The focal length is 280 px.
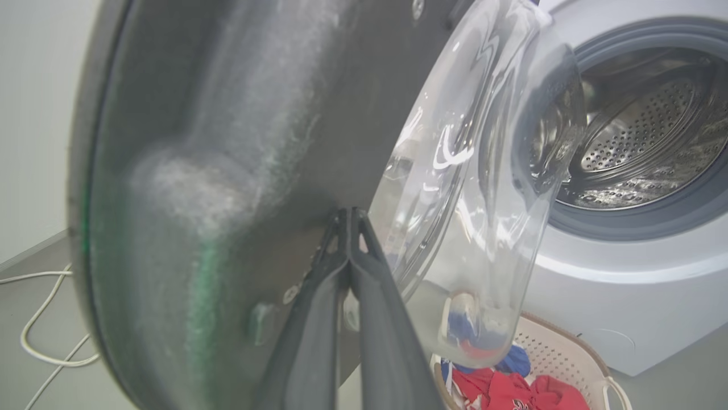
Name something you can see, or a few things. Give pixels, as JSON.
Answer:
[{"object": "glass bowl", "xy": [483, 188]}, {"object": "door", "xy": [199, 142]}]

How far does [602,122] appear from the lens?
677 mm

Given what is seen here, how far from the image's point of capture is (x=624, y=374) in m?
0.601

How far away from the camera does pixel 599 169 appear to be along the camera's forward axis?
0.725 meters

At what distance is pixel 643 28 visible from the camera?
32.7cm

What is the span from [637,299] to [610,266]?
0.078 m

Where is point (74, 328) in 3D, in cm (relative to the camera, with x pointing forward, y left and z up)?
(56.9, 61.8, -28.2)

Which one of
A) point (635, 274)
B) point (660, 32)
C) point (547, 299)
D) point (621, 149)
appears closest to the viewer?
point (660, 32)

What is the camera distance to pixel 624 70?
0.602 m

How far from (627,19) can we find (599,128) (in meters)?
0.451

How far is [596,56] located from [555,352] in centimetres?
53.1

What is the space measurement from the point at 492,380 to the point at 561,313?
0.723 feet

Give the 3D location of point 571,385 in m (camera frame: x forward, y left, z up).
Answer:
(0.479, -0.382, -0.339)

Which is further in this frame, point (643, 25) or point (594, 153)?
point (594, 153)

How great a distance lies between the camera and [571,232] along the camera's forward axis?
0.495 metres

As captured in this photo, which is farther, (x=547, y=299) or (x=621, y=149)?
(x=621, y=149)

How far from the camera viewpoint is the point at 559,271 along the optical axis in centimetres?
52.4

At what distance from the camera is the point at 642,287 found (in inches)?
18.41
